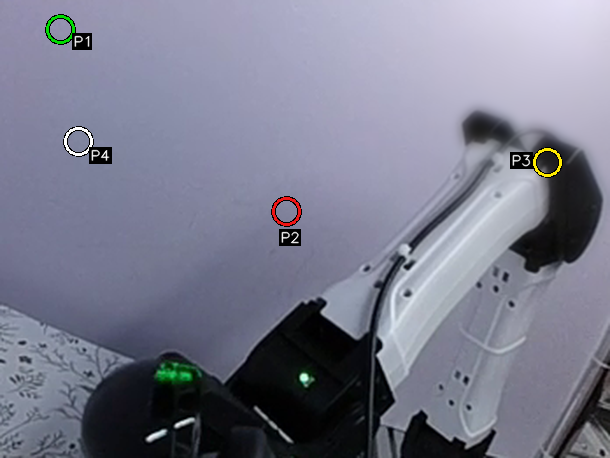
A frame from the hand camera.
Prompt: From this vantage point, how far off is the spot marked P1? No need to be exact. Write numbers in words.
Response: seven hundred eleven millimetres

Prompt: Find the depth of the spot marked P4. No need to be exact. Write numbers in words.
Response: seven hundred thirty-eight millimetres

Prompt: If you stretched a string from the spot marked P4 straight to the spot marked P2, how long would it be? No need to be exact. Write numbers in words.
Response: two hundred eighty-nine millimetres

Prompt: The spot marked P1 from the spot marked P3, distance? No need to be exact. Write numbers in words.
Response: six hundred twenty-two millimetres

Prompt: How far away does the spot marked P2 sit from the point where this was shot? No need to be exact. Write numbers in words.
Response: seven hundred forty-five millimetres

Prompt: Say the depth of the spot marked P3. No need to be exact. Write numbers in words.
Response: three hundred eighty-four millimetres

